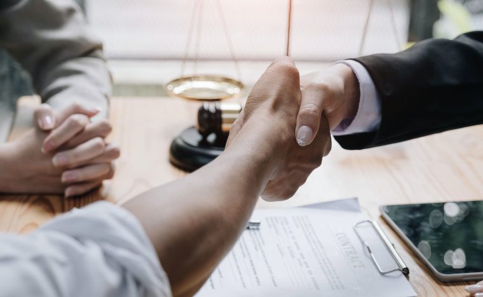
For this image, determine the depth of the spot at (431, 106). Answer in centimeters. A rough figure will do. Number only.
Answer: 103
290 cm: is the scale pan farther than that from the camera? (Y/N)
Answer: N
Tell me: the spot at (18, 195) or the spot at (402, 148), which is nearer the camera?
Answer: spot at (18, 195)
